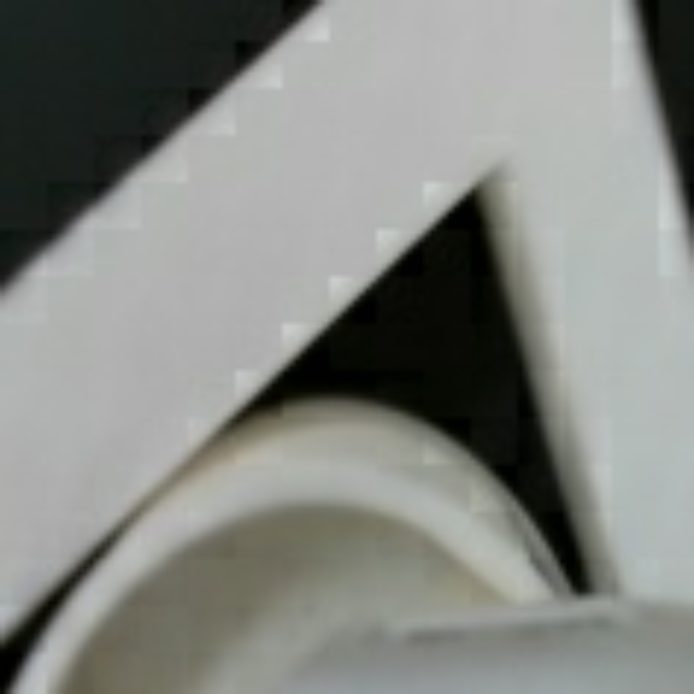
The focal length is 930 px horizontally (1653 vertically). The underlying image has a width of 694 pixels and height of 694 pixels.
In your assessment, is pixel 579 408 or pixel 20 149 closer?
pixel 579 408

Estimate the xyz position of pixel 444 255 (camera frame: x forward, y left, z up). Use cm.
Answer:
(14.6, -1.5, 0.8)

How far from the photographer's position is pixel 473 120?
11.8 centimetres

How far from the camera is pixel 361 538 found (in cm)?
11.6

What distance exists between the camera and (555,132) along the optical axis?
0.12 m

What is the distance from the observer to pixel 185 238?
0.12 m

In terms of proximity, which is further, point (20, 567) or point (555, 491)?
point (555, 491)

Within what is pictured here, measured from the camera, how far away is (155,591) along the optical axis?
137mm

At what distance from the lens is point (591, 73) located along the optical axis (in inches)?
4.63

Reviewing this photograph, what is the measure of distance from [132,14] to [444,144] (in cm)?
5.4

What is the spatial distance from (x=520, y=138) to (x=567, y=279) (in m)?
0.01

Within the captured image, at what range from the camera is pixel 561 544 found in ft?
0.48

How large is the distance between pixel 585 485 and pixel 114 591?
0.06m

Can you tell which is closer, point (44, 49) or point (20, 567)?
point (20, 567)

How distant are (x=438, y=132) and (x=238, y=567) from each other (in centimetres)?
4.6

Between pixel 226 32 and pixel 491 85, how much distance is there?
4.7 cm

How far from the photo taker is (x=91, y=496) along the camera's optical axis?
120mm

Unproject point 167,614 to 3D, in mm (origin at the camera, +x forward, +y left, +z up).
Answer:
(138, 26, -22)

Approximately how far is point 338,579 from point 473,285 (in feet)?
0.13

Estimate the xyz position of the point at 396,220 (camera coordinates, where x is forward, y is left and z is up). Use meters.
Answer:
(0.119, -0.006, 0.009)

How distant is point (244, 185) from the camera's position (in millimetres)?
119
